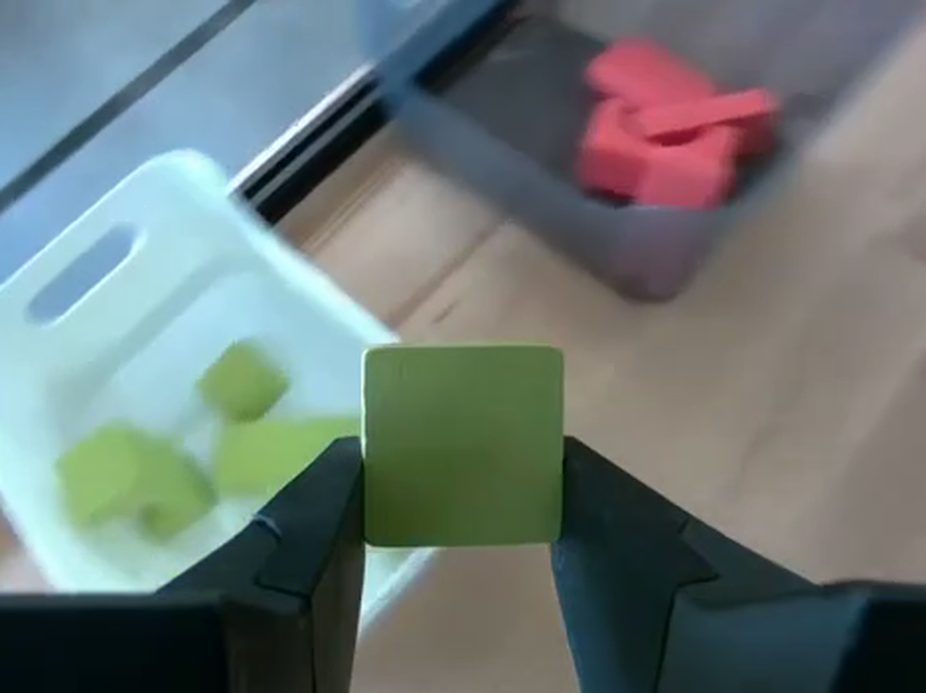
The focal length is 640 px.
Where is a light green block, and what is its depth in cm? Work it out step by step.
Position in the image: (463, 445)
Edge pixels: (362, 447), (563, 444)
Size in the image = sqrt((563 - 362)**2 + (447 - 444)**2) = 201 px
Actual size ~ 3.0 cm
Distance = focal length * actual size / size in the image = 640 * 3.0 / 201 = 9.6 cm
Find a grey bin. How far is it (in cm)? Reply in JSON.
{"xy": [551, 188], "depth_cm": 26.1}
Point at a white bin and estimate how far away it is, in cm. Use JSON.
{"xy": [20, 336], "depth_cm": 26.9}
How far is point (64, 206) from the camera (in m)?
1.568
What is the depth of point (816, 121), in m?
0.311
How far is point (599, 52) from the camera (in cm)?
34.8
